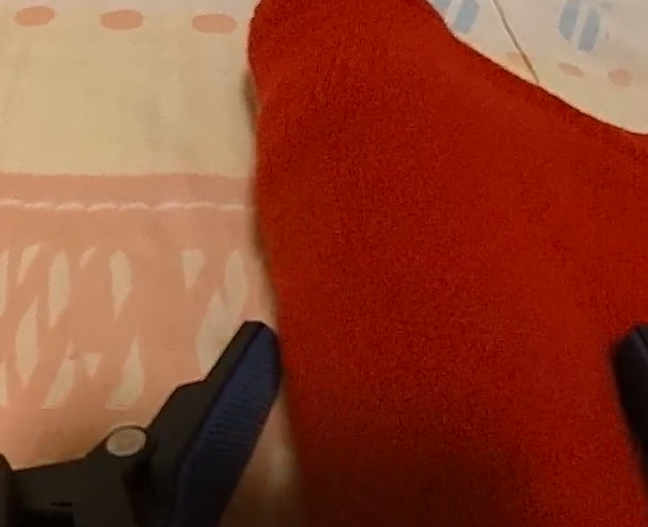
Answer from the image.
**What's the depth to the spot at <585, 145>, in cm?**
13.0

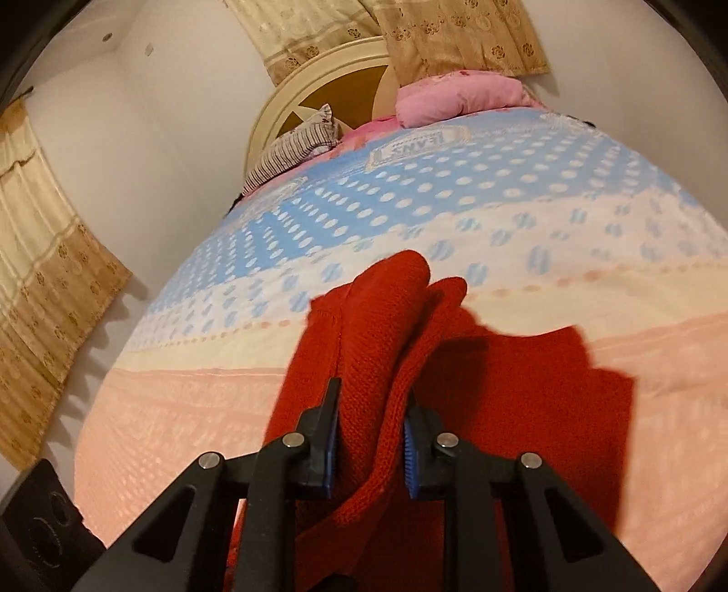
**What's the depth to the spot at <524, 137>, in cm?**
48.1

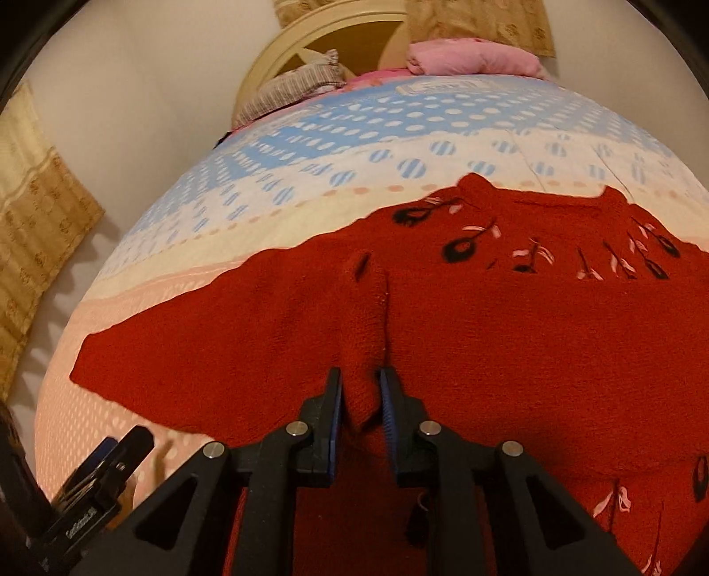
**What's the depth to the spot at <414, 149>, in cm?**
27.2

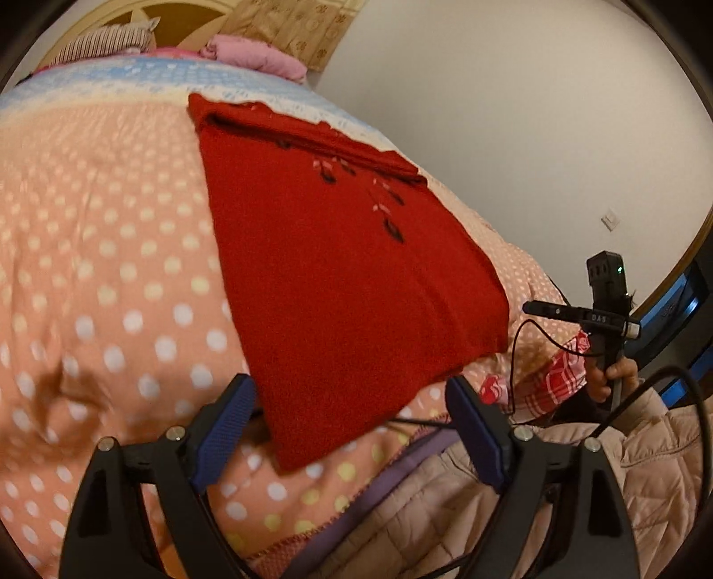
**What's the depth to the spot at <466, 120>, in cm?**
129.6

